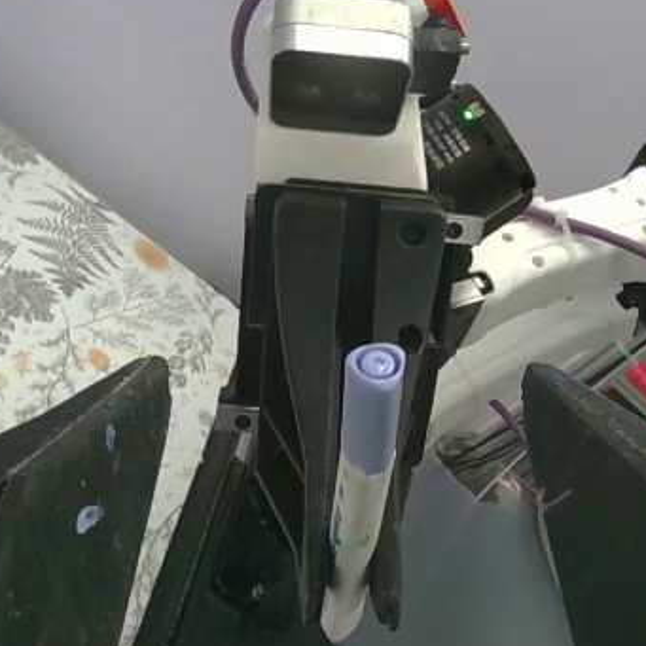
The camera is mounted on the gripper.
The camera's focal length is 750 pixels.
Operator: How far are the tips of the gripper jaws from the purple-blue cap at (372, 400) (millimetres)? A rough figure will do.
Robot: About 8 mm from the purple-blue cap at (372, 400).
